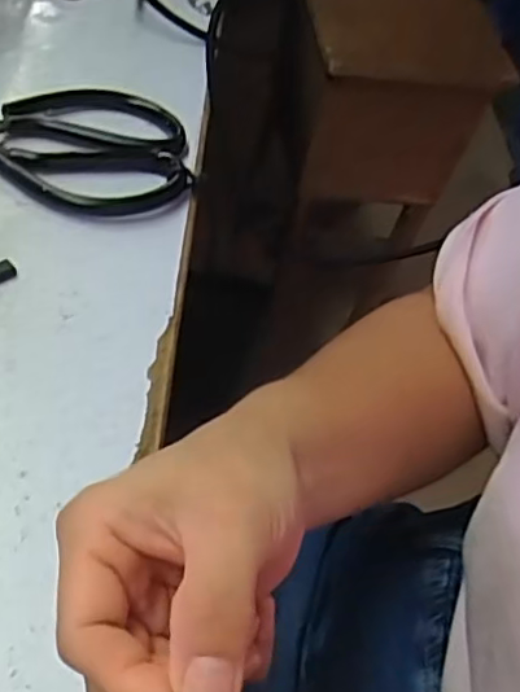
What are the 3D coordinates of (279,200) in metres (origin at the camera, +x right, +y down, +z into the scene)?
(0.025, -0.273, 1.450)

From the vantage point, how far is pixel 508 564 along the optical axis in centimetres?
26.7

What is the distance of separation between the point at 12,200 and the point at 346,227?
3.185 ft

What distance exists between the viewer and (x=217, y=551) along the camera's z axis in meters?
0.190

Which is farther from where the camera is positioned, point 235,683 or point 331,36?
point 331,36

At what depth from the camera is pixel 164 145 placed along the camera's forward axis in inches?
15.68

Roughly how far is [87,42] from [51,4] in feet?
0.122

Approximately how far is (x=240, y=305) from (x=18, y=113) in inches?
13.32

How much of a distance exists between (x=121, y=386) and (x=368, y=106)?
809 millimetres

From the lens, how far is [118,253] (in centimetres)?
35.3

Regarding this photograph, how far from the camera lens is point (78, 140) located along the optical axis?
0.390 m

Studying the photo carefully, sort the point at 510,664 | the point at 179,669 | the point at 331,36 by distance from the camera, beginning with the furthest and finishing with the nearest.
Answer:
1. the point at 331,36
2. the point at 510,664
3. the point at 179,669

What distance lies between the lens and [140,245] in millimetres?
359

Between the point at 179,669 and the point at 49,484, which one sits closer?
the point at 179,669

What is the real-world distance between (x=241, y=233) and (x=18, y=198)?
1.102 meters

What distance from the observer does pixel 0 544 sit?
0.246 meters

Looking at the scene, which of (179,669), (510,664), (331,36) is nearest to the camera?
(179,669)

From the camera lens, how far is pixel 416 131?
1075 mm

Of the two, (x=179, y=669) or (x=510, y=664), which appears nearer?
(x=179, y=669)

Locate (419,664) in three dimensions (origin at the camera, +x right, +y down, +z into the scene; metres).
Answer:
(0.068, 0.142, 0.334)

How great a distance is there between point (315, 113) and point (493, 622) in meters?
0.834

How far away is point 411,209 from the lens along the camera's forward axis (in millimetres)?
1218

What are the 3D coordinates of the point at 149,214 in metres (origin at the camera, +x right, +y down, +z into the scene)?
(-0.057, -0.066, 0.371)
